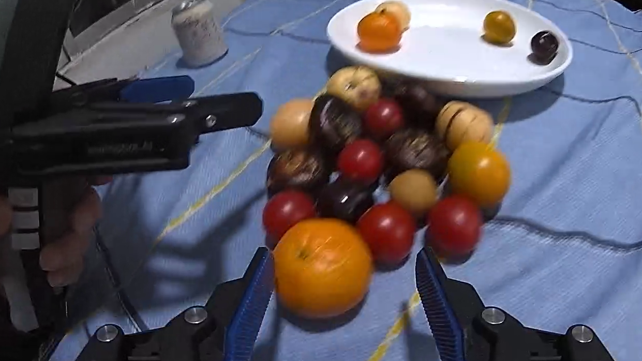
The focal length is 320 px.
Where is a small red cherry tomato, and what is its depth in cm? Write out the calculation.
Pixel: (386, 228)
Edges: (375, 205), (404, 258)
Apparent span = √((404 − 375)² + (258 − 205)²) = 60 px
Actual span ≈ 3.0 cm
Depth = focal length × actual span / apparent span = 320 × 3.0 / 60 = 16.0 cm
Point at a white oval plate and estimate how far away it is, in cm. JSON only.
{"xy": [443, 50], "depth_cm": 30.1}
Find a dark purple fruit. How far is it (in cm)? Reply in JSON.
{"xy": [343, 200], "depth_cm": 16.9}
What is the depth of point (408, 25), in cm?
34.3
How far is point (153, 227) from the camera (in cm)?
19.8
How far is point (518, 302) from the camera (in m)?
0.134
